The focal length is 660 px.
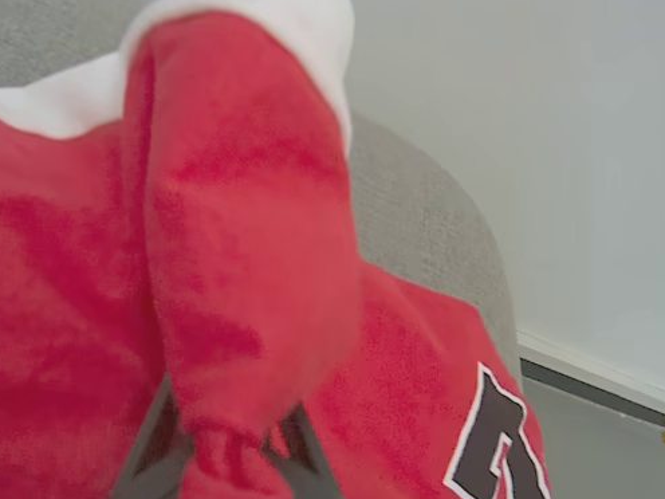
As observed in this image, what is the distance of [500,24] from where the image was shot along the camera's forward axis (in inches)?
15.57

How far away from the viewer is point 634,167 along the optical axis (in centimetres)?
46.5

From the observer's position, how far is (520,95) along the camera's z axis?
42.9cm

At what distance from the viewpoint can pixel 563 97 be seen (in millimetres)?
428

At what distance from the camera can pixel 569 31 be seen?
396 millimetres

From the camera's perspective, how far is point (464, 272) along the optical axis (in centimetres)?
33.0

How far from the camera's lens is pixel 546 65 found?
0.413 metres

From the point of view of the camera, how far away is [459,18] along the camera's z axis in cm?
39.4

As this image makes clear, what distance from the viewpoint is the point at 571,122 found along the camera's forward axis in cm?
44.3
